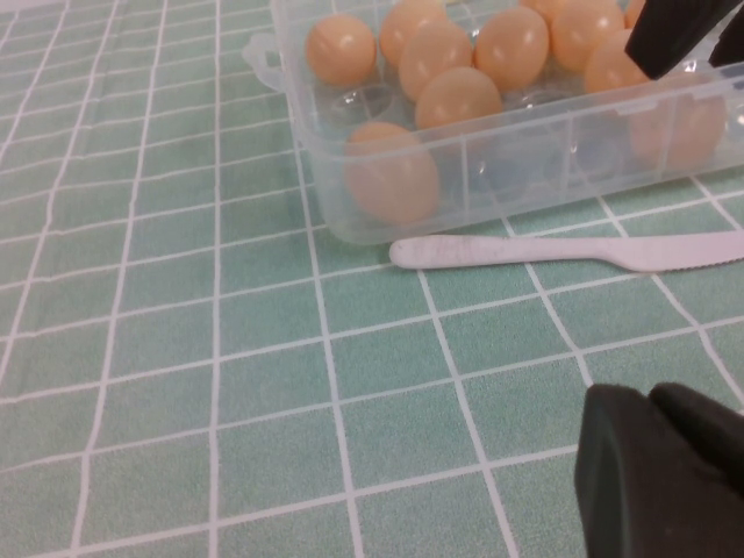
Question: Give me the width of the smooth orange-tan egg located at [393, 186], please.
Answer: 40mm.

